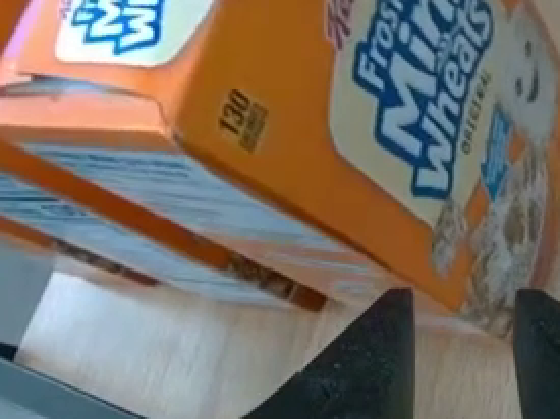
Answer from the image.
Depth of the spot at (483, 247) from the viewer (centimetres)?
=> 12.9 cm.
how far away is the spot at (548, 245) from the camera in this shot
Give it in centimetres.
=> 15.7 cm.
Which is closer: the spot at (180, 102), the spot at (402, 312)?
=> The spot at (180, 102).
